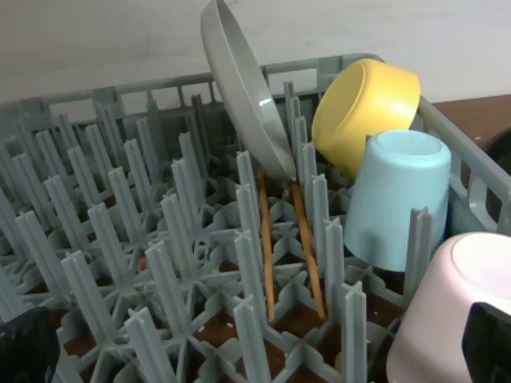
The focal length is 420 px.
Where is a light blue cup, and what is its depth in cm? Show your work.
Position in the image: (401, 183)
Endpoints: (384, 268), (418, 132)
Size in pixels = √((418 - 384)² + (268 - 132)²) = 140 px
True size ≈ 10.0 cm
Distance = focal length · true size / size in pixels = 420 · 10.0 / 140 = 30.0 cm
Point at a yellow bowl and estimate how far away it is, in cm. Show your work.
Position in the image: (370, 100)
Endpoints: (321, 153), (404, 70)
Size in pixels = √((404 - 321)² + (153 - 70)²) = 117 px
True size ≈ 10.5 cm
Distance = focal length · true size / size in pixels = 420 · 10.5 / 117 = 37.7 cm
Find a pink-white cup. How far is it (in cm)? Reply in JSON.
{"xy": [490, 269], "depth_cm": 18.0}
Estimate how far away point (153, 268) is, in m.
0.24
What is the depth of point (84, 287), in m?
0.26
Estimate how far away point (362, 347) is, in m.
0.22
